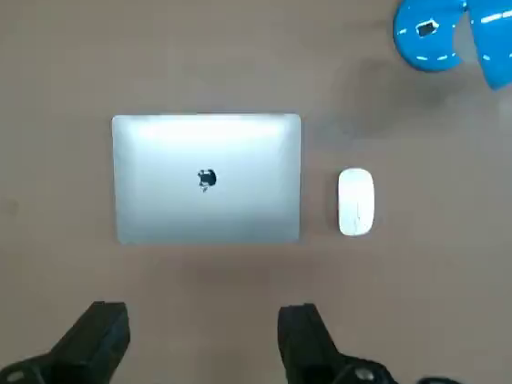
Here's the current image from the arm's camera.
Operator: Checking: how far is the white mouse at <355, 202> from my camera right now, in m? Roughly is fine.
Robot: About 0.58 m.
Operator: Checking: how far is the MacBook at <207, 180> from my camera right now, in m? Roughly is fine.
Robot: About 0.58 m.
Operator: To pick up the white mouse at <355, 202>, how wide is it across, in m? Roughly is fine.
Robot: About 0.06 m.
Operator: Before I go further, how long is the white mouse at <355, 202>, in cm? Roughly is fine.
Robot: About 11 cm.
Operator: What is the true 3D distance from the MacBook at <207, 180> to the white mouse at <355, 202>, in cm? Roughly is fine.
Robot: About 25 cm.
